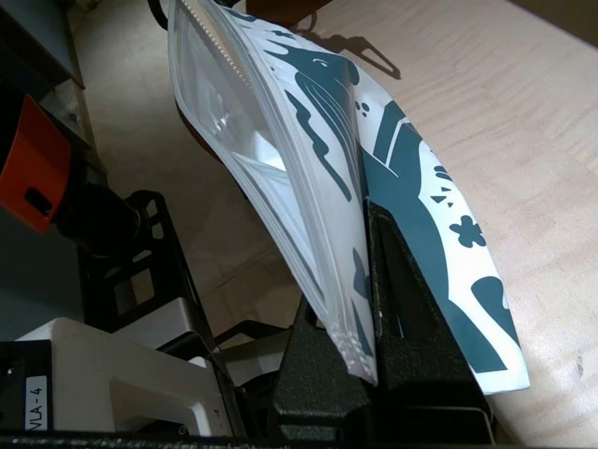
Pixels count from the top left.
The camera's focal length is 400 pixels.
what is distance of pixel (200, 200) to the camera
1.536 m.
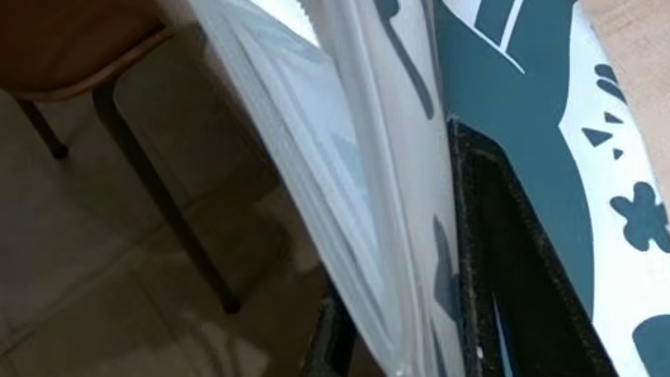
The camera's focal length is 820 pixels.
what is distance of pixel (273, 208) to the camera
1.221 m.
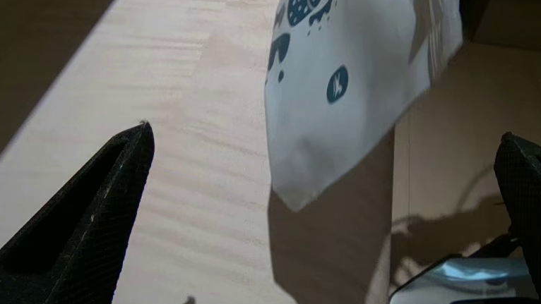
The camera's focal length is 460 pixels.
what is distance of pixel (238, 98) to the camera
0.281 m.
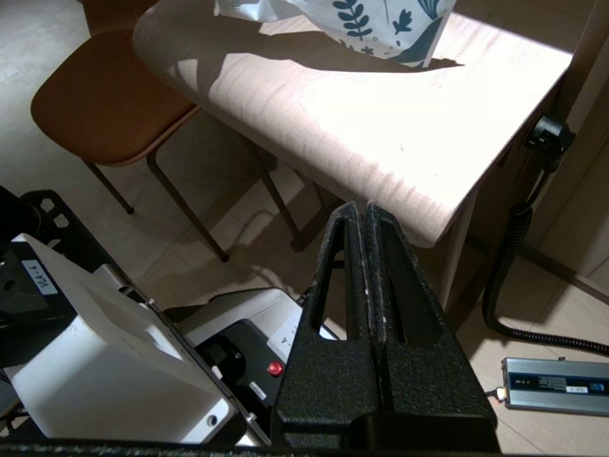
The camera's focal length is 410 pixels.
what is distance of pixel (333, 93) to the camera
0.398 m.
